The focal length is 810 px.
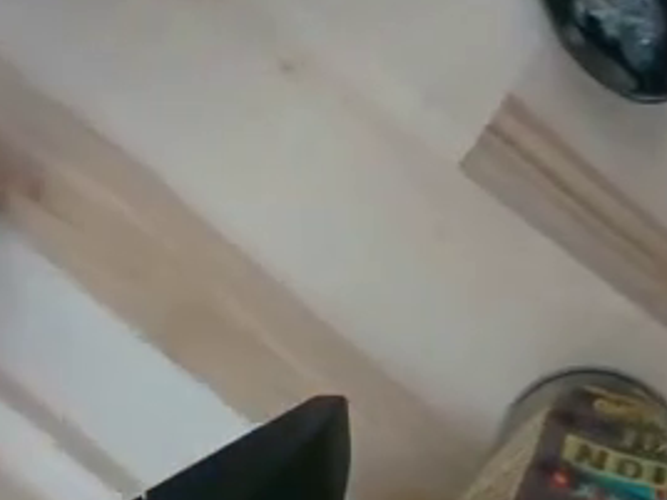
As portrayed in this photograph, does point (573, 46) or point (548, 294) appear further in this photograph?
point (548, 294)

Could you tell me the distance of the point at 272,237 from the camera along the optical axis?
0.728 feet

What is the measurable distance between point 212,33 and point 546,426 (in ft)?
0.437

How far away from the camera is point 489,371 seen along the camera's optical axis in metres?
0.204

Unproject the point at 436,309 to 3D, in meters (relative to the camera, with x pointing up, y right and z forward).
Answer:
(-0.015, 0.027, 0.207)

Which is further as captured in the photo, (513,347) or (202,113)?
(202,113)

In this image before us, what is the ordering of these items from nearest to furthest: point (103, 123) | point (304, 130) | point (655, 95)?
point (655, 95) < point (304, 130) < point (103, 123)

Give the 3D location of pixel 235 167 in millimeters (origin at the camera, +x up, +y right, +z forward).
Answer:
(21, -24, 224)

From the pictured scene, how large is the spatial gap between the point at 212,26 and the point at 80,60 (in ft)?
0.129

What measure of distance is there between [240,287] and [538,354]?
0.269ft

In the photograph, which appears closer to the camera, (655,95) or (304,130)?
(655,95)

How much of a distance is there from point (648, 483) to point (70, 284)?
0.172 metres

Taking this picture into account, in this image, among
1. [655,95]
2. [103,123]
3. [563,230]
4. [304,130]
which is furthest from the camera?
[103,123]

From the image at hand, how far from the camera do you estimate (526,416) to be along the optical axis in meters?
0.177

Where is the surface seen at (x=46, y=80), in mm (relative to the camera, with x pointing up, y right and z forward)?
(45, -75, 241)

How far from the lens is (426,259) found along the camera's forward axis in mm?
207

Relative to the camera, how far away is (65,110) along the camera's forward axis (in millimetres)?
240

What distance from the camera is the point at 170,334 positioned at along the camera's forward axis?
0.235 metres

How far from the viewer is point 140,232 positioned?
0.235 meters

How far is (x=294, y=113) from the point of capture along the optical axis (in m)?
0.216

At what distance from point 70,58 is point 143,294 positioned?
0.066 m

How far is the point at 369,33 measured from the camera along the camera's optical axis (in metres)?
0.208

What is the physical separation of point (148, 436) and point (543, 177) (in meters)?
0.133
